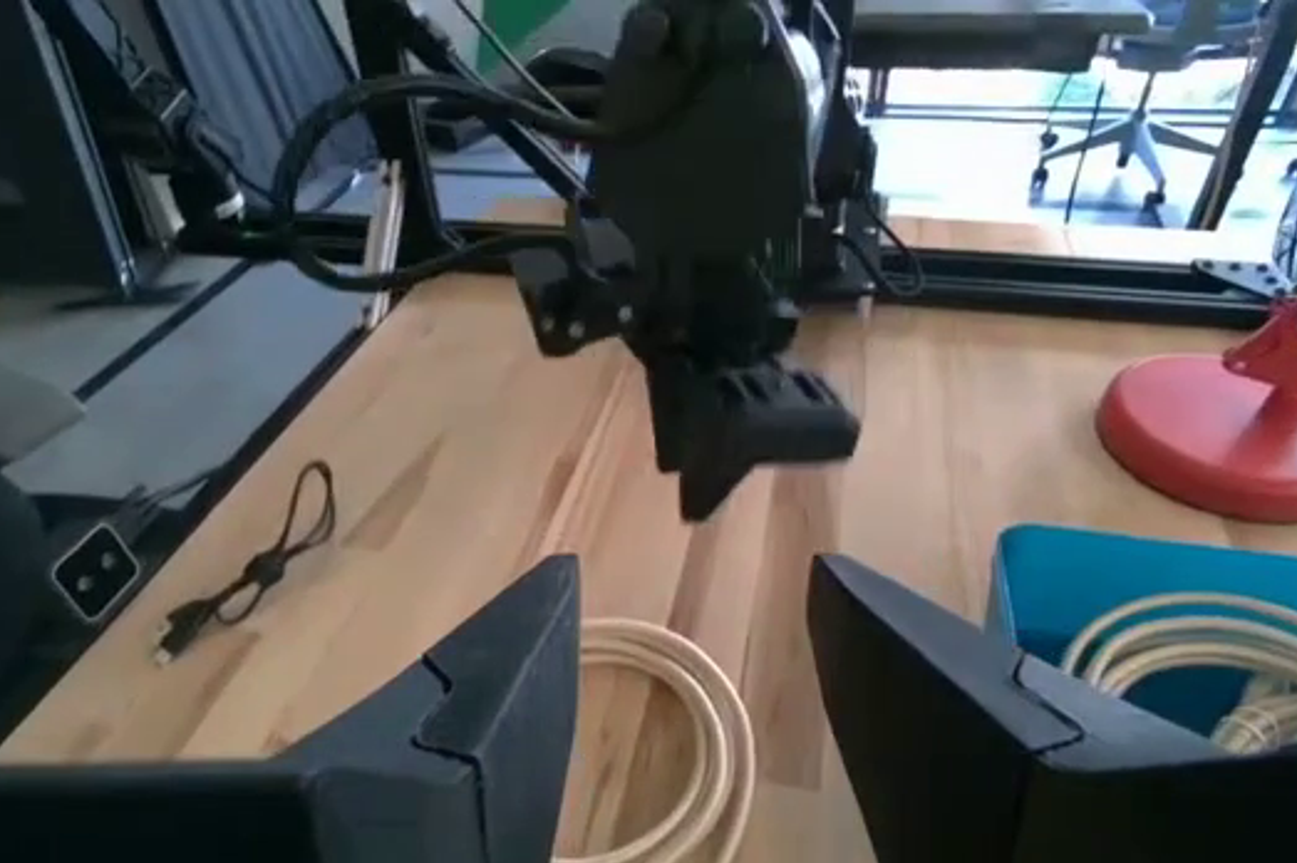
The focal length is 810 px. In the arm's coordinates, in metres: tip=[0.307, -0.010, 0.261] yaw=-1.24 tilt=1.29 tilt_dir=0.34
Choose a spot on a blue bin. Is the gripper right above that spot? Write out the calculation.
Blue bin: pixel (1070, 571)
Spot straight below the gripper: below the picture
Error right in the picture: about 0.202 m
Error up in the picture: about 0.209 m
Picture right, in the arm's axes = (cos(yaw), sin(yaw)) = (cos(-1.24), sin(-1.24)) = (0.325, -0.946)
Picture up, in the arm's axes = (-sin(yaw), cos(yaw)) = (0.946, 0.325)
Move = error right * picture right + error up * picture up = 0.202 * (0.325, -0.946) + 0.209 * (0.946, 0.325) = (0.263, -0.123) m
Target = tip + move = (0.307, -0.010) + (0.263, -0.123) = (0.570, -0.133) m
Distance to move = sqrt(0.263^2 + (-0.123)^2) = 0.290 m
Lined up (within 0.02 m)? 0.290 >= 0.02, so no
